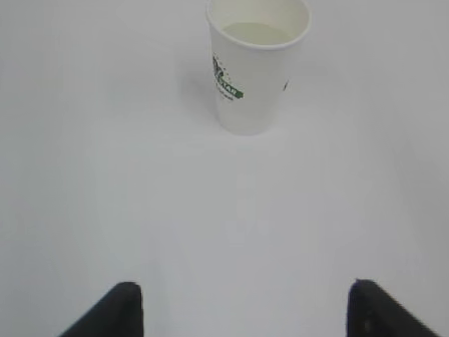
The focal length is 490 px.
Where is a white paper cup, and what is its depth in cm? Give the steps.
Location: (257, 56)
Edge pixels: (209, 39), (288, 72)
Span in the image = √((288 - 209)² + (72 - 39)²) = 86 px
Real span ≈ 7.0 cm
Depth = focal length · real span / span in the image = 490 · 7.0 / 86 = 39.9 cm
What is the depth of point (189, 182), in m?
0.439
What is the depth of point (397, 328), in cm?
9.4
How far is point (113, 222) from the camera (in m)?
0.408
